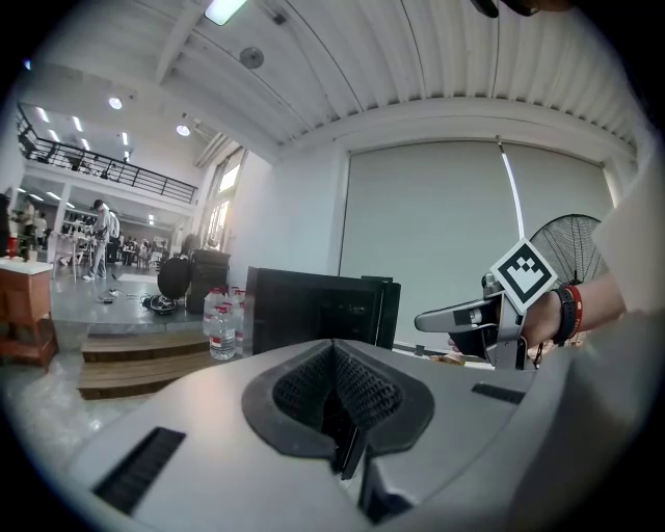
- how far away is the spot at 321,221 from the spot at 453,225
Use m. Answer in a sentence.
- The segment joining the spot at 453,225 and the spot at 321,221 has a length of 1.37 m.
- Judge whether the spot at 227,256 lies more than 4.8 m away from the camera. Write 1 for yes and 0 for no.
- 0
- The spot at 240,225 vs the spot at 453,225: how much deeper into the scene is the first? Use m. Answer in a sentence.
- From the viewpoint, the spot at 240,225 is farther than the spot at 453,225 by approximately 1.37 m.
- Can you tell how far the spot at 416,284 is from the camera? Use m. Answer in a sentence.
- Along the camera's viewing axis, the spot at 416,284 is 1.41 m out.
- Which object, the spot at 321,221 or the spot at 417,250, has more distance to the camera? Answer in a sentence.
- As for the spot at 321,221 and the spot at 417,250, the farther away is the spot at 321,221.
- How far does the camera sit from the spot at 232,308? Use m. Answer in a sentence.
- The spot at 232,308 lies at roughly 1.50 m from the camera.
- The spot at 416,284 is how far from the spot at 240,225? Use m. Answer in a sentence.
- A straight line from the spot at 240,225 to the spot at 416,284 would be 2.95 m long.
